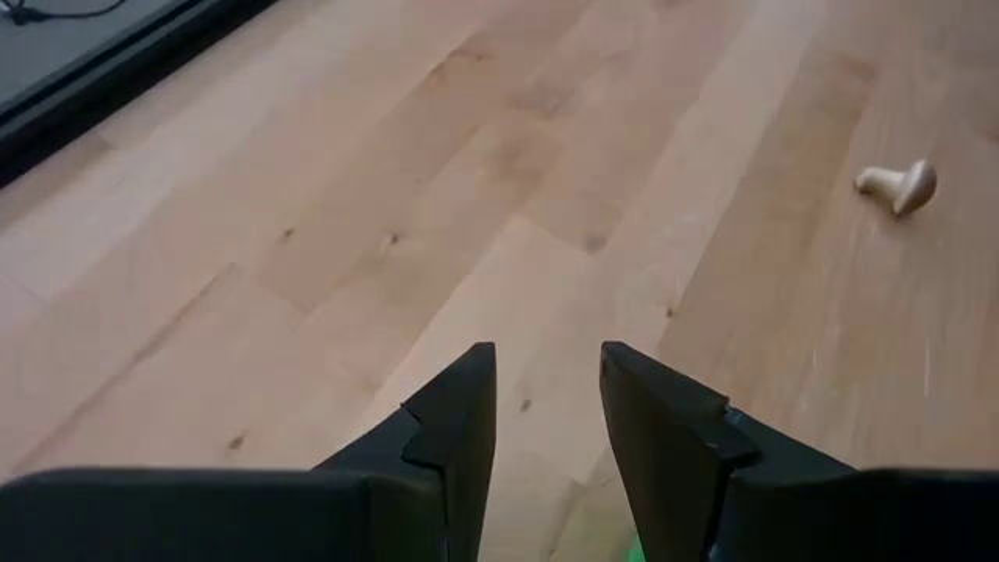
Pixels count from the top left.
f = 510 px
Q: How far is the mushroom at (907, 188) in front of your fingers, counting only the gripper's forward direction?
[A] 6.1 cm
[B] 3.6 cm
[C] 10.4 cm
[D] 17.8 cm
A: D
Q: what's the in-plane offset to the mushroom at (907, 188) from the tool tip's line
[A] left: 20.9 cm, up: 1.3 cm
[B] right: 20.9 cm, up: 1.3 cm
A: B
